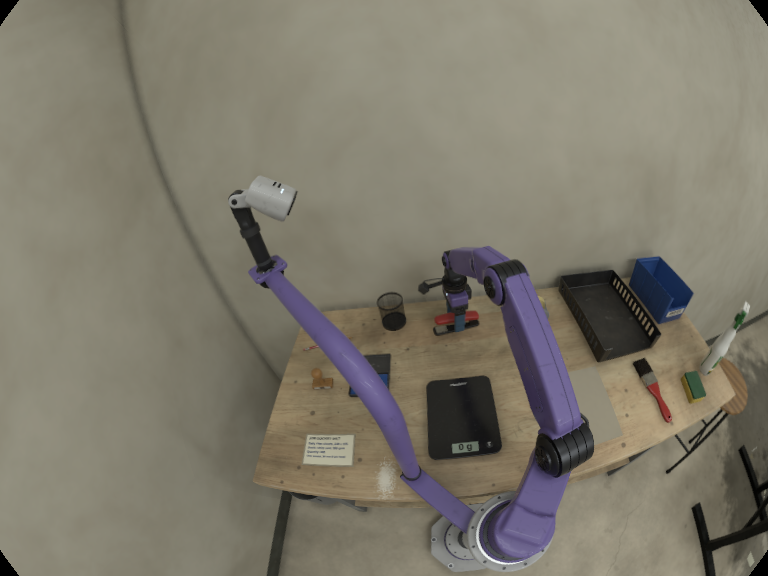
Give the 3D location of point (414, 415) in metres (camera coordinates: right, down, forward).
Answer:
(0.077, 0.320, 0.652)

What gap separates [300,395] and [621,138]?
125.2cm

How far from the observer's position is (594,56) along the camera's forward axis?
417 mm

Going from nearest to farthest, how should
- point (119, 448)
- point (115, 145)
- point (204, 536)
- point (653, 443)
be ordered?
point (653, 443) → point (119, 448) → point (115, 145) → point (204, 536)

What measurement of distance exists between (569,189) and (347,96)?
0.684m

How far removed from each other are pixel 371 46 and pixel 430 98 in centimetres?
20.1

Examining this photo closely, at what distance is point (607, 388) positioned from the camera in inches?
21.90

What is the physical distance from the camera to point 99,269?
0.475m

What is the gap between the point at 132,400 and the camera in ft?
1.722

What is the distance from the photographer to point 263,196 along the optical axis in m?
0.358

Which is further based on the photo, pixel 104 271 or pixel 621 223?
pixel 621 223

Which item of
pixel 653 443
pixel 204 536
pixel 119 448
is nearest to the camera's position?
pixel 653 443

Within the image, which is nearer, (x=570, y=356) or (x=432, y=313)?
(x=570, y=356)

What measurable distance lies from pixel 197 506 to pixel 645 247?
1935 mm

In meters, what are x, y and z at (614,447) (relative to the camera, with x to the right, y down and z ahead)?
(0.553, 0.382, 0.431)

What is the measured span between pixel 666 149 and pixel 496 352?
0.946 metres

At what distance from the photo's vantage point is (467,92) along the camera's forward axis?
0.558 metres

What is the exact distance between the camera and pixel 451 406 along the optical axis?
63.3cm

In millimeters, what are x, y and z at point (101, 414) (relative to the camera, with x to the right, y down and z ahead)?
(-737, 330, 407)

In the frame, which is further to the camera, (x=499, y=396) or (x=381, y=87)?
(x=499, y=396)

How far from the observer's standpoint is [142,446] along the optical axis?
19.96 inches

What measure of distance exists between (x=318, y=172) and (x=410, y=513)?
152.8 centimetres

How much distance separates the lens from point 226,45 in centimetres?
46.9
